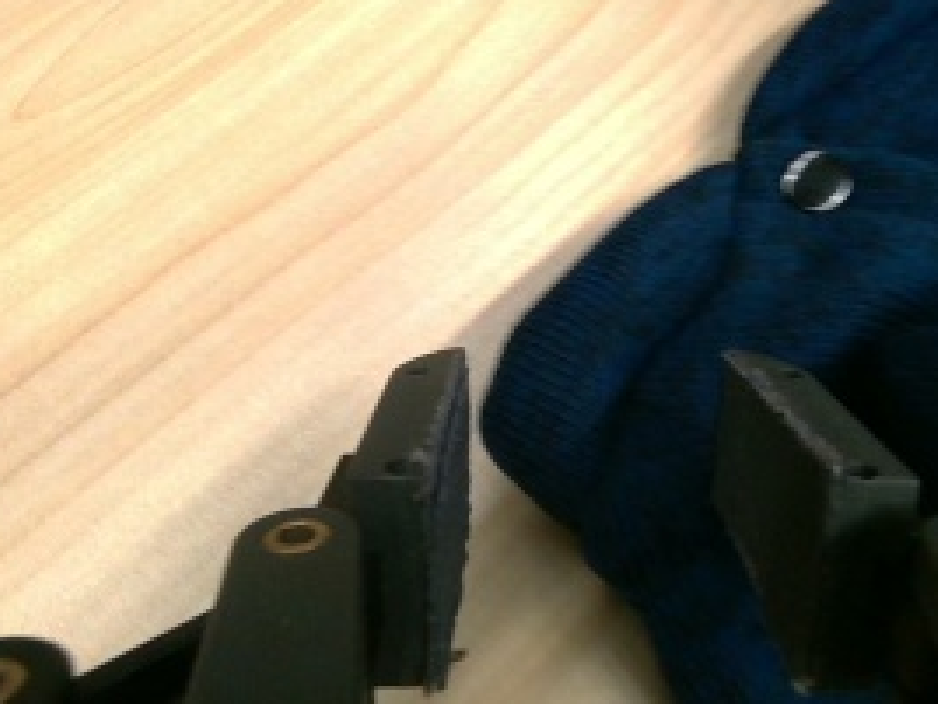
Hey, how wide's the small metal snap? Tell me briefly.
roughly 0.5 inches
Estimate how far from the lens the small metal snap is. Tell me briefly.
5.6 inches from the camera.
